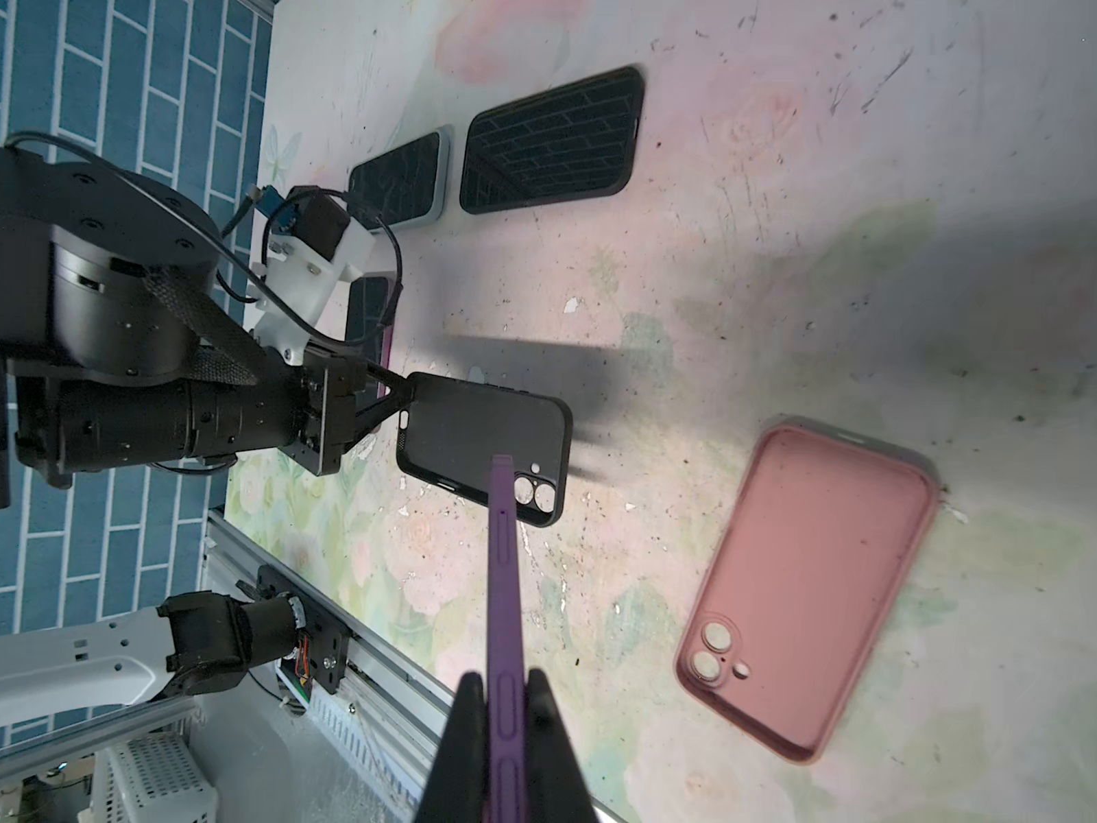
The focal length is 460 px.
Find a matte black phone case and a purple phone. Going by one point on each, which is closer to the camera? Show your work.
Matte black phone case: at (487, 435), depth ≈ 29.4 cm
Purple phone: at (504, 570), depth ≈ 10.3 cm
Comparison: 10.3 < 29.4
Closer to the camera: purple phone
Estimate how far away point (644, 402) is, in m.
0.29
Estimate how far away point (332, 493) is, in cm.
51.8
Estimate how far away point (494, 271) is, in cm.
37.8
